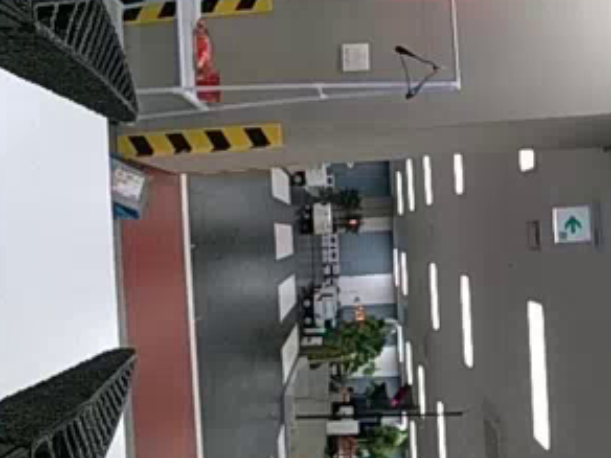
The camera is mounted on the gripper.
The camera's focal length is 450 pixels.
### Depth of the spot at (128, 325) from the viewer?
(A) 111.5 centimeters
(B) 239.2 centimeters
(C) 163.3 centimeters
(B) 239.2 centimeters

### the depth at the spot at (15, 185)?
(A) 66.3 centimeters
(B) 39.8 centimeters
(B) 39.8 centimeters

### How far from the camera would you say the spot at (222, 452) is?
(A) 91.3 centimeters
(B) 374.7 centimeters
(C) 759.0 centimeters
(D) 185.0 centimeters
(B) 374.7 centimeters

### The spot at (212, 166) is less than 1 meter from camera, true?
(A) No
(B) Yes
(A) No

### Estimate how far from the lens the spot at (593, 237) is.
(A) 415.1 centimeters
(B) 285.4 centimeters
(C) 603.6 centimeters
(B) 285.4 centimeters

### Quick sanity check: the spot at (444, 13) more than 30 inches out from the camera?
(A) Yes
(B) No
(A) Yes

